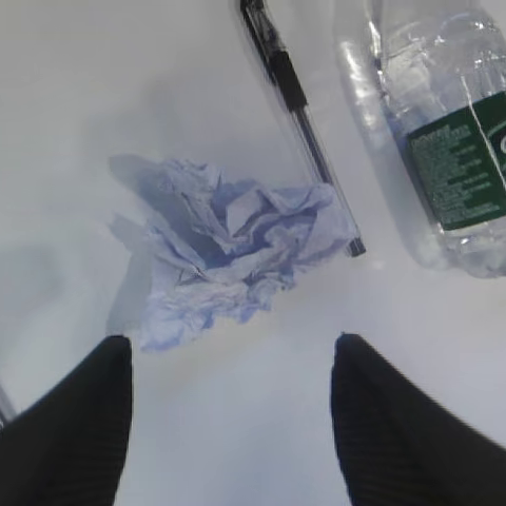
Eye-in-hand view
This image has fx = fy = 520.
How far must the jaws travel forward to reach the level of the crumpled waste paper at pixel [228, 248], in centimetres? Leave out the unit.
11.4
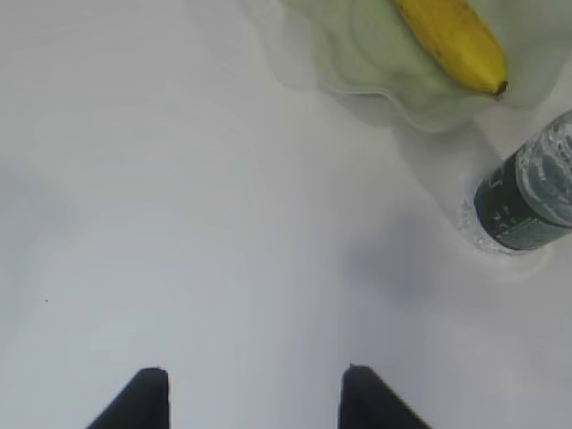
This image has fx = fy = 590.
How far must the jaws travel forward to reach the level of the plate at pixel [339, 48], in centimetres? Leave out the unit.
37.4
